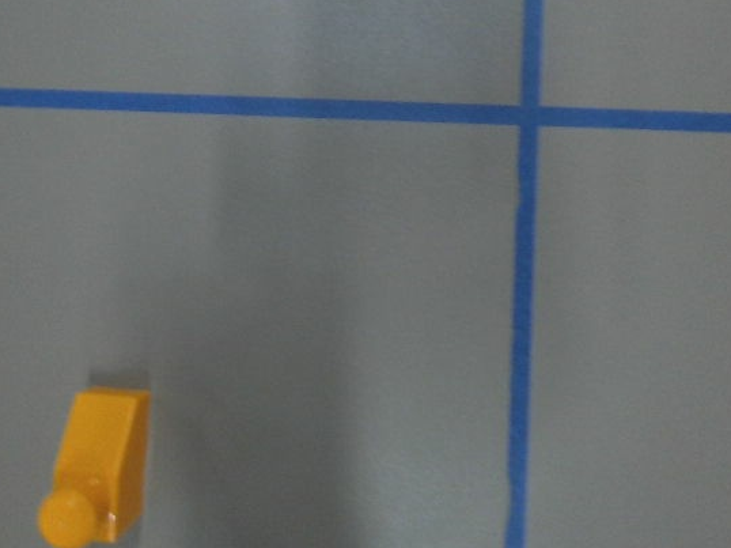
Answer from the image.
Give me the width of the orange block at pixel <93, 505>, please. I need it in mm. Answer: 41 millimetres
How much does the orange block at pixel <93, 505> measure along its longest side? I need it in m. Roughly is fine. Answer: 0.07 metres
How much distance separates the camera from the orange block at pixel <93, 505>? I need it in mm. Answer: 287 millimetres
